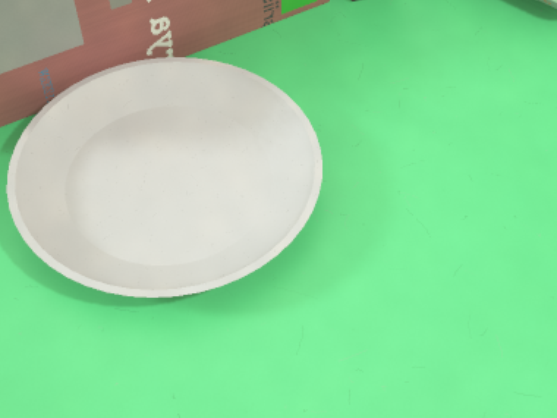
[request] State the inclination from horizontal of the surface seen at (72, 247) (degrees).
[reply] 27 degrees
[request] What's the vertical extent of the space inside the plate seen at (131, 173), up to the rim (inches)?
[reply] 0.4 in
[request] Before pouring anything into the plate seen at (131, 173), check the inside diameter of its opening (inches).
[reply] 4.9 in
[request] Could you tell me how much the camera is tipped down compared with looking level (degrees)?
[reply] 53 degrees
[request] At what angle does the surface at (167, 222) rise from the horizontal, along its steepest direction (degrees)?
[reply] 0 degrees
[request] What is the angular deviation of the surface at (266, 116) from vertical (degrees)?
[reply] 61 degrees
